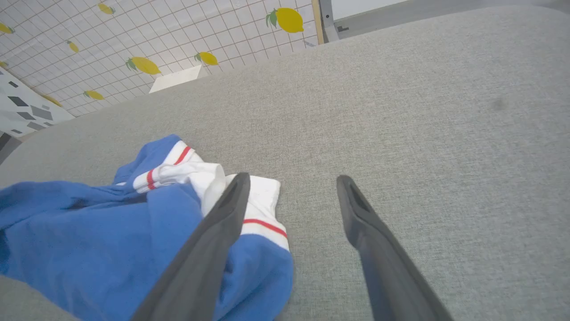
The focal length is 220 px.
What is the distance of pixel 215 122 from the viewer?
0.275 meters

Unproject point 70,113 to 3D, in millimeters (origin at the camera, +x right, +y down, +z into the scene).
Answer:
(-1070, -226, 1046)

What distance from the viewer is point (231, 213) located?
0.276ft

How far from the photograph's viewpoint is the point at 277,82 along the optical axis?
29.3cm

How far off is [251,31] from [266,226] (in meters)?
0.778

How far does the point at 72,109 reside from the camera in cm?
102.8

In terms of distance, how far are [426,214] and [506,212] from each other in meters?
0.051

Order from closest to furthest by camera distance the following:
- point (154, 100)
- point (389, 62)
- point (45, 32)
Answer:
point (389, 62)
point (154, 100)
point (45, 32)

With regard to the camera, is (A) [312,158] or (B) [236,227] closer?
(B) [236,227]

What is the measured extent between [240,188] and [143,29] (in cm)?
92.4

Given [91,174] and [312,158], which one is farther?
[91,174]

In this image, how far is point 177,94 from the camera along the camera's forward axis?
34.9 cm

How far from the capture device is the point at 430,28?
10.98 inches

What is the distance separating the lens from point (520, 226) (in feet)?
0.460

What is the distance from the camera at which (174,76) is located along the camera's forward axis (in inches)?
34.32

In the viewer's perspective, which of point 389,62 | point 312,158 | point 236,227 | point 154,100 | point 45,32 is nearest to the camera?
point 236,227

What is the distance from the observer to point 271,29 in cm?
75.2

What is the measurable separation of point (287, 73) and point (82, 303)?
30.7 centimetres

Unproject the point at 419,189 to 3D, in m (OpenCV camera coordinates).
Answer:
(0.102, 0.023, 0.168)

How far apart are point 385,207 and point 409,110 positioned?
103 mm

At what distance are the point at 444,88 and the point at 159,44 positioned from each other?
2.989 feet

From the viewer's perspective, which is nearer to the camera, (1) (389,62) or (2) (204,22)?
(1) (389,62)

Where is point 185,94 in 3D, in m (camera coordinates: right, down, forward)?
(-0.156, -0.101, 0.342)
